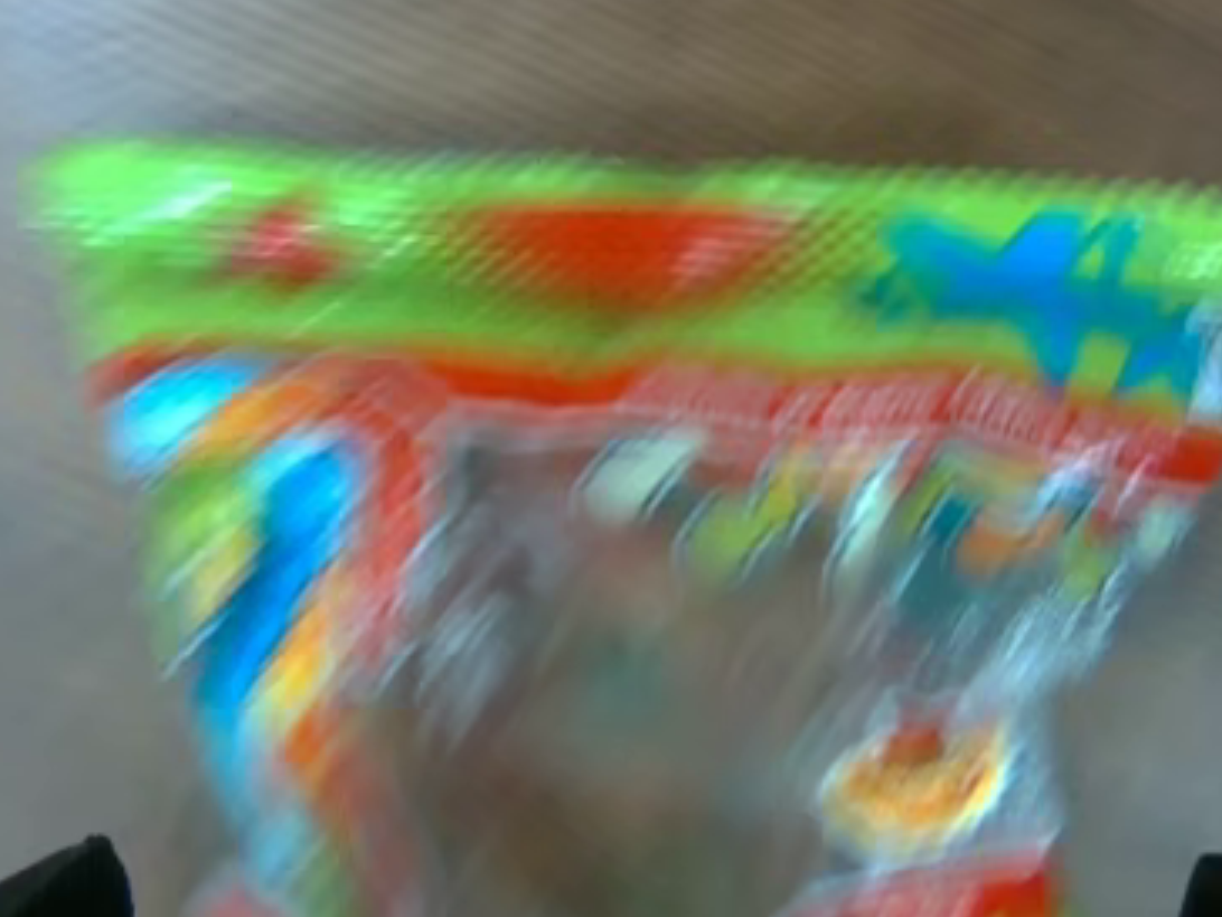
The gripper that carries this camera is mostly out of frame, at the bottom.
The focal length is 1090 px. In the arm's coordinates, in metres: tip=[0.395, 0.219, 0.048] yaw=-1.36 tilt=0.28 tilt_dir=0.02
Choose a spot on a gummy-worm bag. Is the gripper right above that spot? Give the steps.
Gummy-worm bag: at (673, 475)
Where the gripper would land: (629, 687)
Offset right in the picture ≈ 0.006 m
Offset up in the picture ≈ 0.031 m
Picture right, in the arm's axes = (cos(yaw), sin(yaw)) = (cos(-1.36), sin(-1.36)) = (0.209, -0.978)
Picture up, in the arm's axes = (-sin(yaw), cos(yaw)) = (0.978, 0.209)
Move = offset right × picture right + offset up × picture up = 0.006 × (0.209, -0.978) + 0.031 × (0.978, 0.209) = (0.032, 0.001) m
New position = tip + move = (0.395, 0.219) + (0.032, 0.001) = (0.427, 0.220) m
Distance to move = √(0.032² + 0.001²) = 0.032 m
Lined up (within 0.02 m)? 0.032 ≥ 0.02, so no
